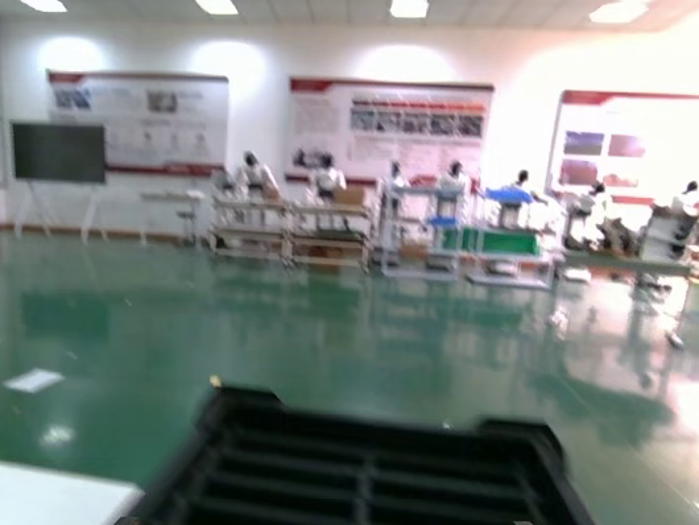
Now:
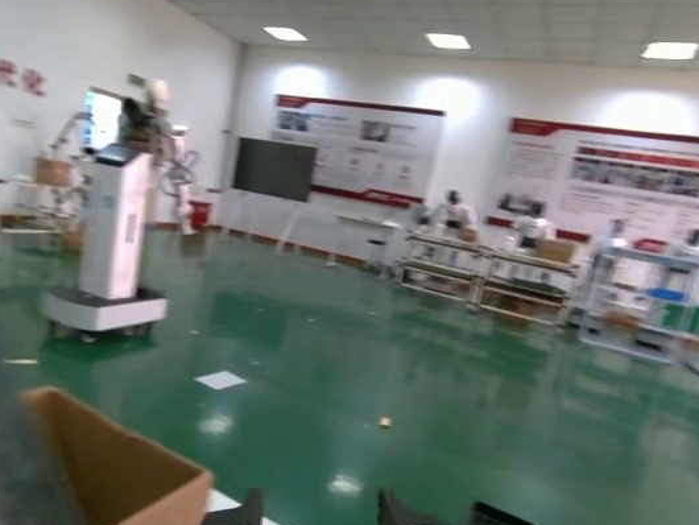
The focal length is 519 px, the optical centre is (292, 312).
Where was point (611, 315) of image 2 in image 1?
[404, 248]
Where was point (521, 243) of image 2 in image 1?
[319, 195]
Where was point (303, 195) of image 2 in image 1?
[100, 177]
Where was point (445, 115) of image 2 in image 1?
[228, 80]
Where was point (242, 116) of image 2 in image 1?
[10, 98]
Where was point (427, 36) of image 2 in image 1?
[197, 1]
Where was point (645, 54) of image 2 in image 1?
[391, 10]
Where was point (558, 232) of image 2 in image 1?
[349, 180]
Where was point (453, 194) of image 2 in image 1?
[249, 157]
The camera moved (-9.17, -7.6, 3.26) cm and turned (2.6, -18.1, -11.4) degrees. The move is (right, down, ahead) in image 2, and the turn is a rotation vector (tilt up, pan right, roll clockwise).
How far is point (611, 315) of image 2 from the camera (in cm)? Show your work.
Same point in image 1: (404, 248)
Lens distortion: small
Without the rotation = (404, 248) rotated by (-2.6, 18.1, 11.4) degrees = (603, 309)
Shift in x = 603 - 611 = -8 px, too small to triangulate
Estimated depth ≈ 540.1 cm
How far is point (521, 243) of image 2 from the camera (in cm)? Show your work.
Same point in image 1: (319, 195)
Lens distortion: small
Without the rotation = (319, 195) rotated by (-2.6, 18.1, 11.4) degrees = (513, 237)
Shift in x = 513 - 521 = -8 px, too small to triangulate
Estimated depth ≈ 565.5 cm
